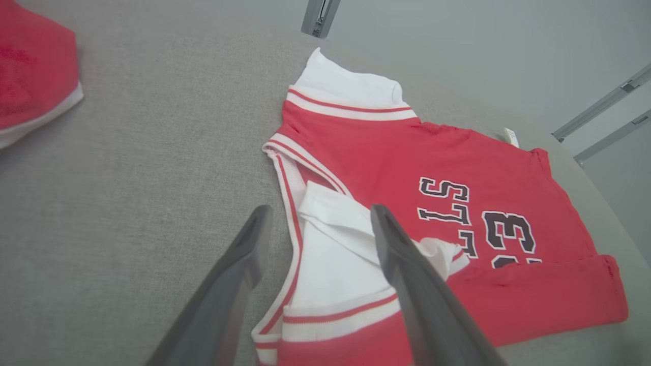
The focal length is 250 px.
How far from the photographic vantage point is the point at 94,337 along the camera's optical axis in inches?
4.82

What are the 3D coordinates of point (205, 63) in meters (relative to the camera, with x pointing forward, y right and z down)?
(0.240, -0.115, -0.127)

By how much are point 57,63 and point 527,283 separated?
426 mm

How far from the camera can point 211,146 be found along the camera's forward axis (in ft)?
0.629

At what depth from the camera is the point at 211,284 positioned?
2.69 inches

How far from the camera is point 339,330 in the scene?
0.151 meters

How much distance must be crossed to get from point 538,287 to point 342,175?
222 mm

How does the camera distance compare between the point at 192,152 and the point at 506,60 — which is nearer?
the point at 192,152

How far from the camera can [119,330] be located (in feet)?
0.417

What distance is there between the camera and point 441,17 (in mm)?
617

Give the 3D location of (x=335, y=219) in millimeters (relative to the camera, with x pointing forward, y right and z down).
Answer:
(175, 8, 18)

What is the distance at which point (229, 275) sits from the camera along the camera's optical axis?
0.237 ft

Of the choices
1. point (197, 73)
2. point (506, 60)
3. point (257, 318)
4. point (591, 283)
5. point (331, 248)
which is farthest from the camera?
point (506, 60)

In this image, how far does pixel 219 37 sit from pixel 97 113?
161 millimetres

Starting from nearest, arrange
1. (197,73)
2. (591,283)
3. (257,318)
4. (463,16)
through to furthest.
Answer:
(257,318), (197,73), (591,283), (463,16)

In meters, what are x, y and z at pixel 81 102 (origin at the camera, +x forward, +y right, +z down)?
(0.174, -0.176, -0.066)

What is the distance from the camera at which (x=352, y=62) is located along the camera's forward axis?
1.165 ft

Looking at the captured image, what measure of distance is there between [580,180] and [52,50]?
2.398 ft

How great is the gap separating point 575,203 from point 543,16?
1.810ft

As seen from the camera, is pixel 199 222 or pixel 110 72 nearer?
pixel 199 222

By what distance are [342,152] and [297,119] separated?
5.1 centimetres

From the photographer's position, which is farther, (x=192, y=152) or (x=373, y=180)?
(x=373, y=180)

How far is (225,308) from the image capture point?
0.065m
